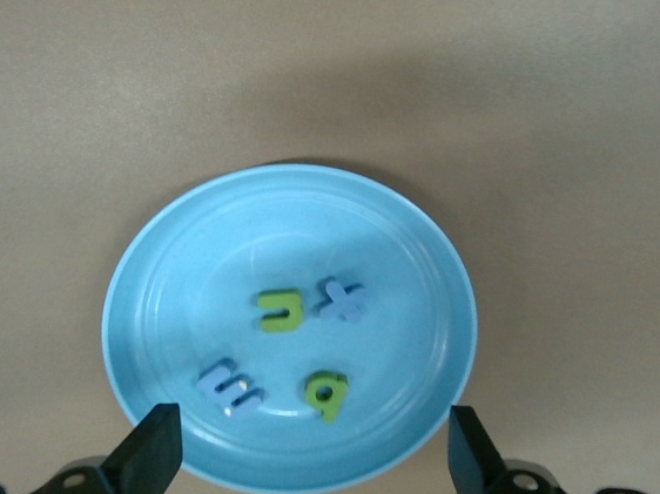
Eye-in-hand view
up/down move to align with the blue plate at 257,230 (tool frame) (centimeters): 7.1 up
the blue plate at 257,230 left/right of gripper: left
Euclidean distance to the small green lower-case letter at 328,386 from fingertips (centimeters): 11.7
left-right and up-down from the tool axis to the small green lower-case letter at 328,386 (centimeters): 0.1 right; 2.6 down
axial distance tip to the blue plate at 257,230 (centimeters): 8.7
